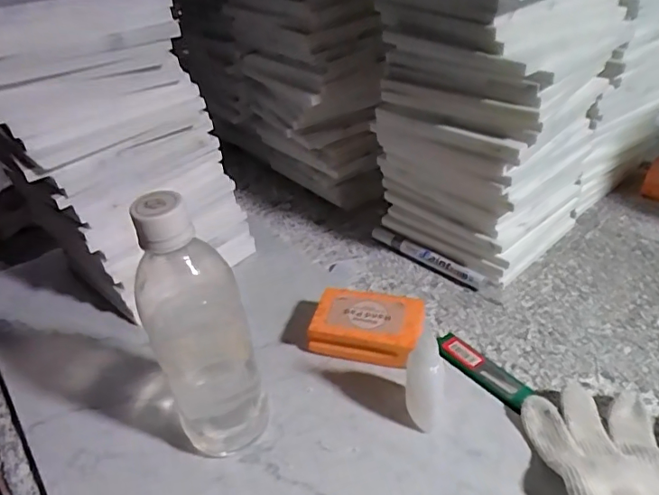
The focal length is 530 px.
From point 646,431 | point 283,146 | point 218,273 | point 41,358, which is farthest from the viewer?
point 283,146

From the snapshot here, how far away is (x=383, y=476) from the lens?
1.230 feet

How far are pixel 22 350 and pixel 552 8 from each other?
0.552 meters

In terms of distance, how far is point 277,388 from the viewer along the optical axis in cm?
44.4

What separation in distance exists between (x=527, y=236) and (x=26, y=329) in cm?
50.3

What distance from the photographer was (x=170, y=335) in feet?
1.111

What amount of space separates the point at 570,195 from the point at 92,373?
0.504 meters

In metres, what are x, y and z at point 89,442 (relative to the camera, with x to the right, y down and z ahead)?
(-0.186, 0.151, 0.412)

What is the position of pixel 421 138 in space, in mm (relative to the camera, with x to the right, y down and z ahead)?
(84, -100, 487)

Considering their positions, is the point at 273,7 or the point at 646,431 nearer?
the point at 646,431

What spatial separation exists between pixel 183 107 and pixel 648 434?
0.452m

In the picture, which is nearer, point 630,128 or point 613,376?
point 613,376

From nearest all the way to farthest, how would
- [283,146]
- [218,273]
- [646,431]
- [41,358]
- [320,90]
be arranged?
[218,273], [646,431], [41,358], [320,90], [283,146]

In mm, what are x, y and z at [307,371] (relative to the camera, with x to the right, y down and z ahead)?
(-19, 107, 458)

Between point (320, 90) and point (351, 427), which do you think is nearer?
point (351, 427)

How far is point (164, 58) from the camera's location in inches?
16.98

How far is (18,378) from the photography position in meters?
0.472

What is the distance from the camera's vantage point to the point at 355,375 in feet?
1.478

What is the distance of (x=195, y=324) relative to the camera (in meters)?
0.340

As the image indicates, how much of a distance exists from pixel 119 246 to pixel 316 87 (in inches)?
10.02

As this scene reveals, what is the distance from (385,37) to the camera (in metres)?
0.472

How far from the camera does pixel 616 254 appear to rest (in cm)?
56.4

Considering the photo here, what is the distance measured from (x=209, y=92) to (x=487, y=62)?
0.497 m
